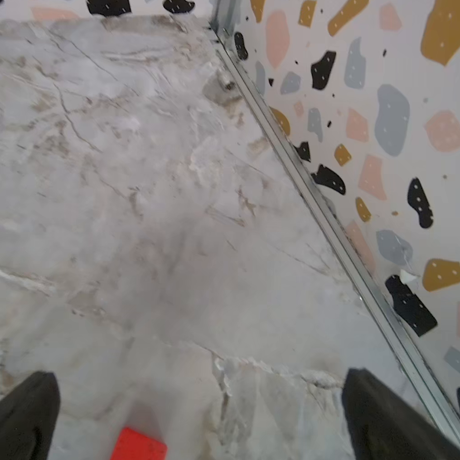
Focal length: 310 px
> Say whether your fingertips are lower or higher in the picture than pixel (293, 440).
higher
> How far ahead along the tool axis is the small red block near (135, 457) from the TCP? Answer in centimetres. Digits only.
3.3
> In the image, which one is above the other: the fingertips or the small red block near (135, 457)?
the fingertips
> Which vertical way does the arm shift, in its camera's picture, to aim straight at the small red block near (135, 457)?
down
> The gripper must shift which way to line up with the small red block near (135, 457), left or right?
left
